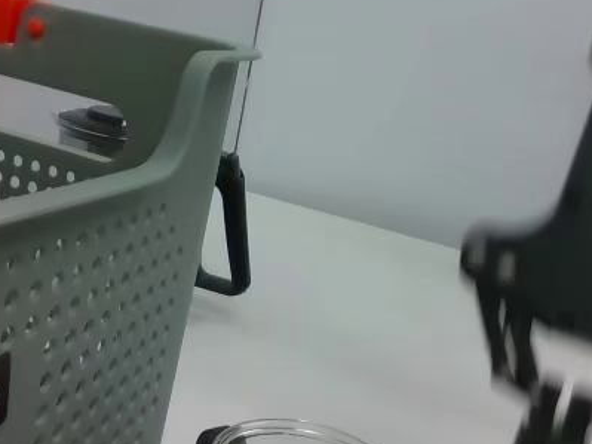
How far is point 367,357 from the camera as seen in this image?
1.883 feet

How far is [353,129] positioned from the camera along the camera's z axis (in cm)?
91.4

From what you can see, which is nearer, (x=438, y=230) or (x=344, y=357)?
(x=344, y=357)

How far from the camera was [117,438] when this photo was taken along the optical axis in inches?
12.53

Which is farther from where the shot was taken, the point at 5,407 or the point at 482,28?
the point at 482,28

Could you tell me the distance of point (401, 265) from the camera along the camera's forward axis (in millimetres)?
777

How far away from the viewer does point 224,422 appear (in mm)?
460

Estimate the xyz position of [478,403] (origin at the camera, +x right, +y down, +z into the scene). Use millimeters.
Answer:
(106, 106, 542)

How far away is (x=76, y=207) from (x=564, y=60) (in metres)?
0.691

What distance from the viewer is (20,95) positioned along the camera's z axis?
61.7 centimetres

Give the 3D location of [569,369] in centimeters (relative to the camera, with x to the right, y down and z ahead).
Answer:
(18.0, 9.7, 62.2)

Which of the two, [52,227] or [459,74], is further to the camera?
[459,74]

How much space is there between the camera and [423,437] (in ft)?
1.602

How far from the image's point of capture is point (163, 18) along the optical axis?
76.6 cm

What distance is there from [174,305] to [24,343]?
3.89 inches

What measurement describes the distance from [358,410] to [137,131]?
211mm

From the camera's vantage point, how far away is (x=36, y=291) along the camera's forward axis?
24.4cm

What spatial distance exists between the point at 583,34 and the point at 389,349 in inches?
15.92

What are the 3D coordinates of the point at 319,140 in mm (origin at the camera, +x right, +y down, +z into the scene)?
(24, -84, 927)

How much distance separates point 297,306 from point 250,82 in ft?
1.205

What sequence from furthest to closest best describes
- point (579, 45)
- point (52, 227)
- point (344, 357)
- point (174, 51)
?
point (579, 45) > point (344, 357) > point (174, 51) > point (52, 227)

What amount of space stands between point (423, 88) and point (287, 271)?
281 mm

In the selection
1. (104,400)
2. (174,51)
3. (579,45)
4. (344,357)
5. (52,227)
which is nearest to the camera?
(52,227)
